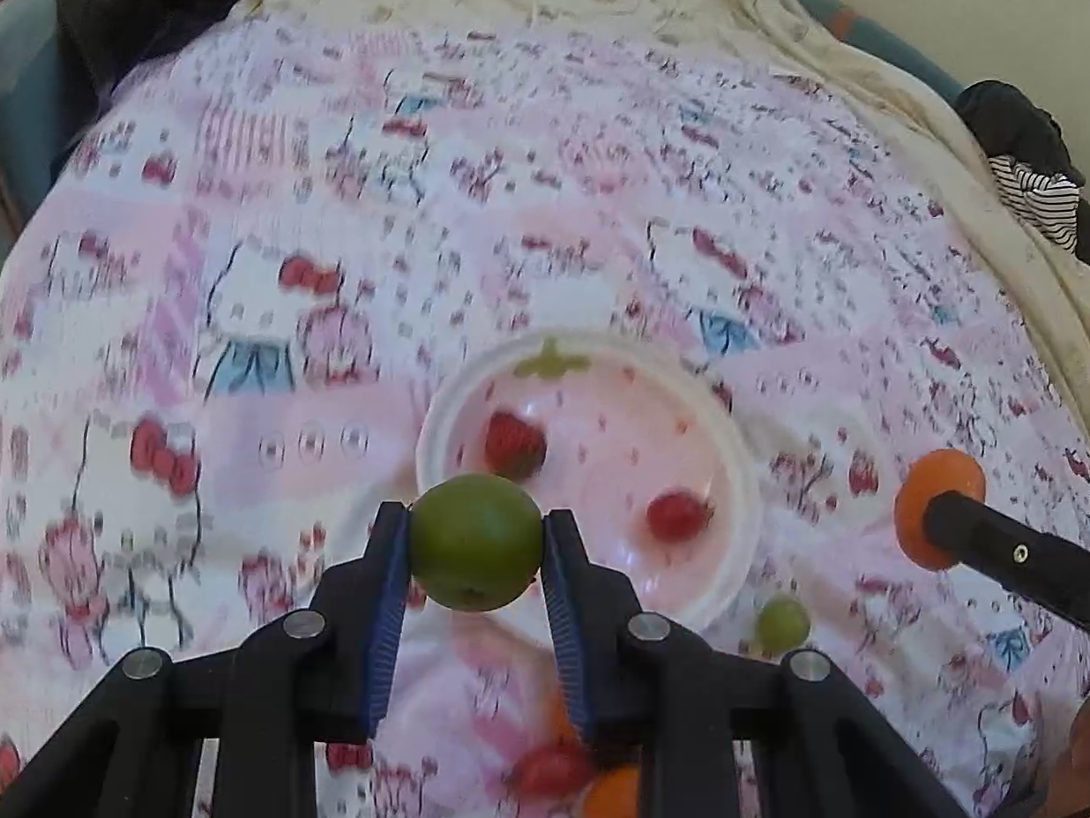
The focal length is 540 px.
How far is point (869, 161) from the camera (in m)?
0.62
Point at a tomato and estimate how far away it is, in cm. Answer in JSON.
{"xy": [678, 514], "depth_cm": 27.8}
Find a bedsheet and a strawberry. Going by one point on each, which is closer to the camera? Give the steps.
Bedsheet: pixel (312, 314), depth ≈ 31.6 cm
Strawberry: pixel (515, 442), depth ≈ 28.3 cm
Compare the depths: 28.3 < 31.6
Closer to the camera: strawberry
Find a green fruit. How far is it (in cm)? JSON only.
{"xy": [477, 554], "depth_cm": 10.7}
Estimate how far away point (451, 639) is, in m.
0.24
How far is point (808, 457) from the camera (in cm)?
31.1
